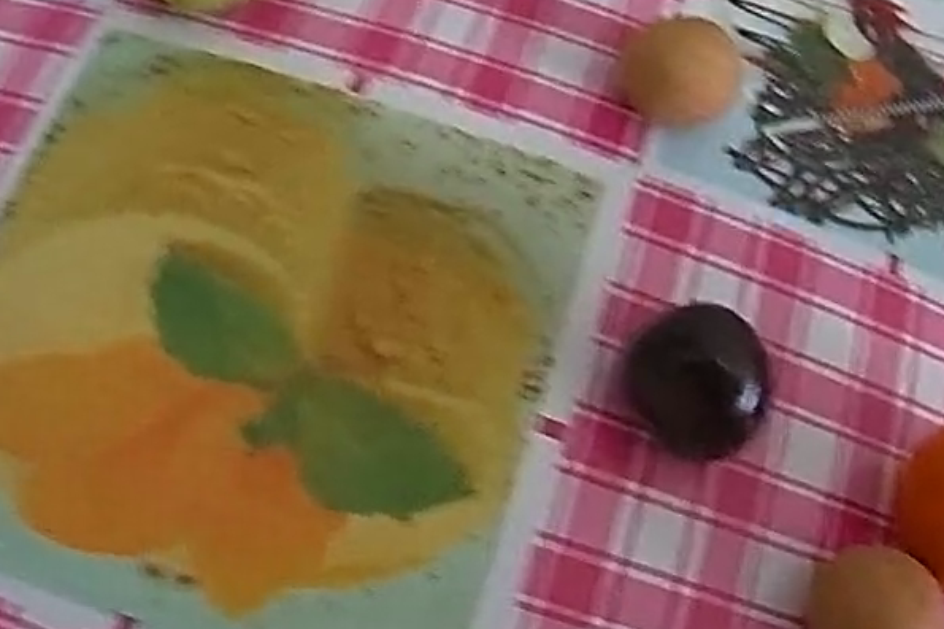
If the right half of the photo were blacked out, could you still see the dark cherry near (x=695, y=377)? no
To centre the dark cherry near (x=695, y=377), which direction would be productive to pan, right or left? right
